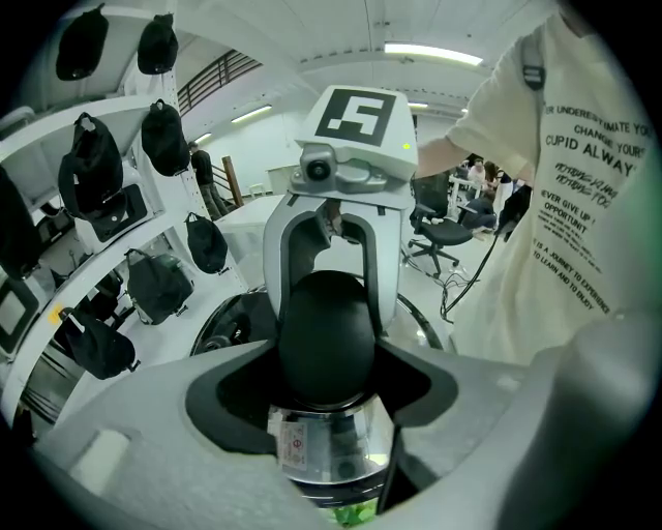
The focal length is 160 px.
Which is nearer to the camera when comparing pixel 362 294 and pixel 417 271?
pixel 362 294

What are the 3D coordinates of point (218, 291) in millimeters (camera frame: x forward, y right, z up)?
(686, -534, -142)

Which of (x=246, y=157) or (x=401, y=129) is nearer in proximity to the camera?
(x=401, y=129)

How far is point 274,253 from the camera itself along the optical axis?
0.12 m

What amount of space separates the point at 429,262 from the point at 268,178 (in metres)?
4.25

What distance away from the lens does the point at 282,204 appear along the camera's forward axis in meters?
0.13

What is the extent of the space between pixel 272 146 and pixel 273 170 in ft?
2.39

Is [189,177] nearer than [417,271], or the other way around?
[189,177]

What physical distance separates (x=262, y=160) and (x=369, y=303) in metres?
4.78

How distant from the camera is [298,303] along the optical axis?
114mm

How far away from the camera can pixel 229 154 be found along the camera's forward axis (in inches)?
137.01

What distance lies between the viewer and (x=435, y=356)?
67 millimetres

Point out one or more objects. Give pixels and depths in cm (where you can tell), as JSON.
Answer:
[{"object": "shiny steel cooker pot", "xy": [333, 455]}, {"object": "fat black handle", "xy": [326, 331], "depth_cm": 10.1}]

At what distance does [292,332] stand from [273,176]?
4.29 metres

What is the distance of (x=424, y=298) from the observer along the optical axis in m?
1.23

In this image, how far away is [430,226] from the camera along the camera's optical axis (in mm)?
1360

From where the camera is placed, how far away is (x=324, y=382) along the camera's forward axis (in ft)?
0.27

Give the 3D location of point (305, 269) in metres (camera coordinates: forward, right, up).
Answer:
(0.161, -0.021, -0.007)
